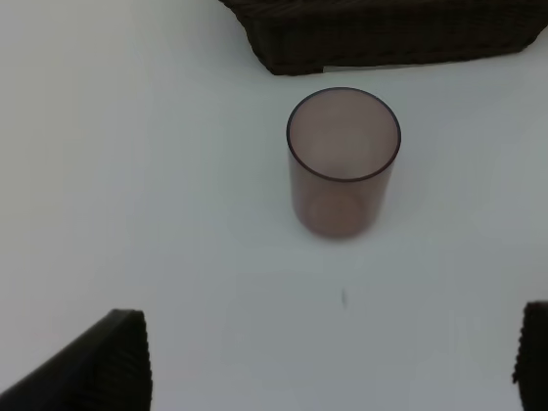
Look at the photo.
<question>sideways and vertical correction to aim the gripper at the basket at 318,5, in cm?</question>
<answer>0.1 cm left, 2.7 cm up</answer>
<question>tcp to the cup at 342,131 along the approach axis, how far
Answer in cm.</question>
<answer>25.9 cm</answer>
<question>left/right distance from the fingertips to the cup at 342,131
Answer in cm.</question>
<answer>1.4 cm right</answer>
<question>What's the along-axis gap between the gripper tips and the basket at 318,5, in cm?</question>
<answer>31.8 cm</answer>
